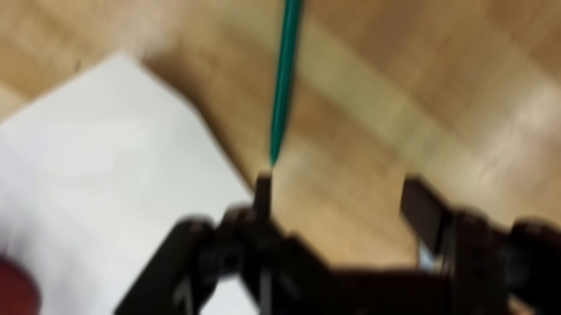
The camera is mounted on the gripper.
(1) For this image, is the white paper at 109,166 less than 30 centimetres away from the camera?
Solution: Yes.
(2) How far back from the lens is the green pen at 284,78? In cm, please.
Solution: 17.3 centimetres.
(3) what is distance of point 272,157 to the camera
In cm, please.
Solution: 19.2 centimetres.
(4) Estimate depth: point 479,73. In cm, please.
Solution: 17.2 centimetres.
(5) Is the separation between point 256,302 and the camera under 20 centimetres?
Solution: Yes.
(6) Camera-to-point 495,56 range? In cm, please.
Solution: 16.9 centimetres.
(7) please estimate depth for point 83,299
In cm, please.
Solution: 23.9 centimetres.
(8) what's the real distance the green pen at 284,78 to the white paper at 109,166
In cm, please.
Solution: 11.9 centimetres.
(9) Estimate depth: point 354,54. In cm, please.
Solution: 17.1 centimetres.
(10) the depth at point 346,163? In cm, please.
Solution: 19.4 centimetres.
